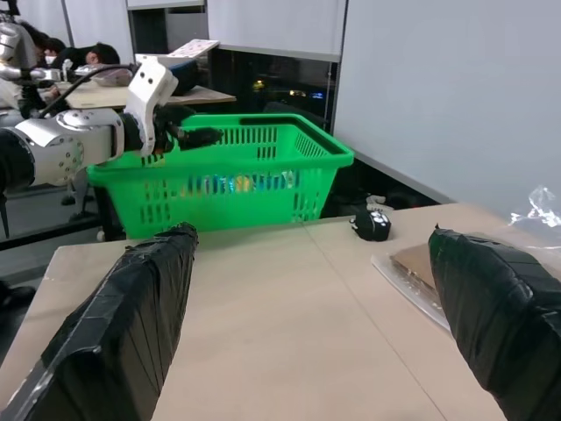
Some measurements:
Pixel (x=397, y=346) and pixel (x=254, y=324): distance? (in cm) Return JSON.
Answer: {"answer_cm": 15.6}
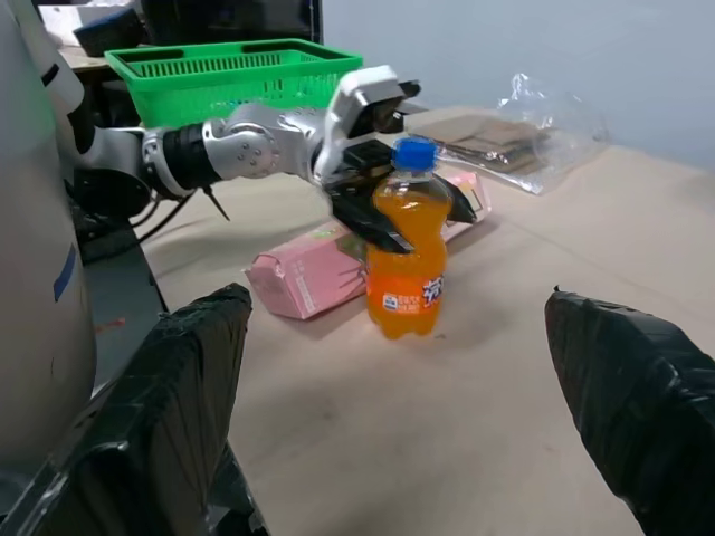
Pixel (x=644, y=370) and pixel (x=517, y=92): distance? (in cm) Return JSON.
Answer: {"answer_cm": 85.4}
